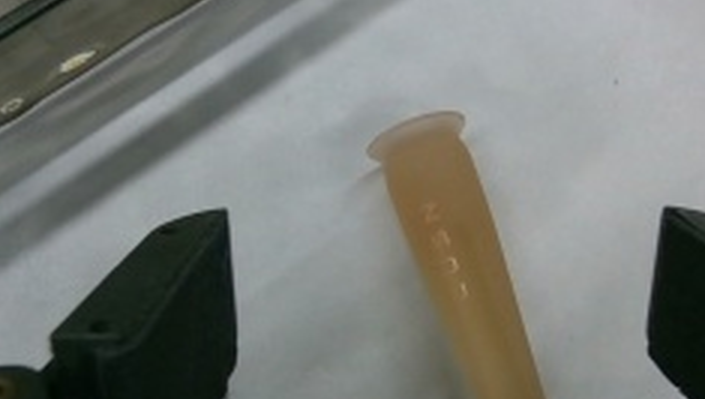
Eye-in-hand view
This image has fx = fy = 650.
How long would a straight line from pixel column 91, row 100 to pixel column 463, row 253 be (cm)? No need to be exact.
The direct distance between pixel column 91, row 100 and pixel column 463, row 253 works out to 8 cm.
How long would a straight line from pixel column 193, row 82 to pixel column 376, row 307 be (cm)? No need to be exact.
The direct distance between pixel column 193, row 82 and pixel column 376, row 307 works out to 6 cm.
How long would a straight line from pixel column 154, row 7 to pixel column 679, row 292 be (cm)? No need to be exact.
The direct distance between pixel column 154, row 7 and pixel column 679, row 292 works out to 11 cm.
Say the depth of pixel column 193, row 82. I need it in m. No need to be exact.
Along the camera's viewing axis, pixel column 193, row 82 is 0.14 m out.
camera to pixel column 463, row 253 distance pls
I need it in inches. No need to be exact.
Pixel column 463, row 253 has a depth from the camera of 5 in.
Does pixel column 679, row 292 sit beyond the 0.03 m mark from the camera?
Yes
